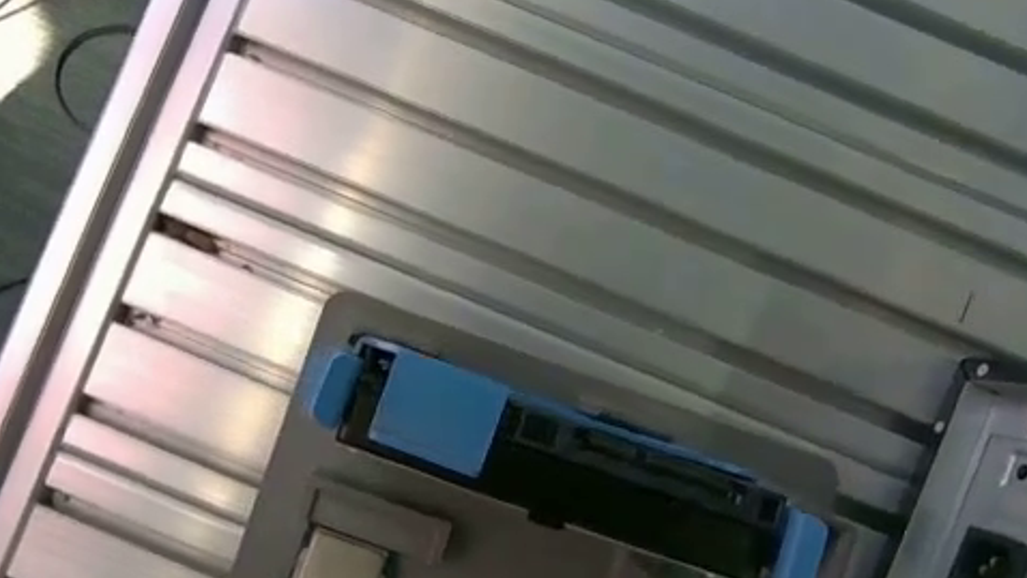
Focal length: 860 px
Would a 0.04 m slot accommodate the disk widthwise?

yes

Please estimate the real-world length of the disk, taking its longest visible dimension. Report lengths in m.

0.112

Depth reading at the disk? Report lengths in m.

0.191

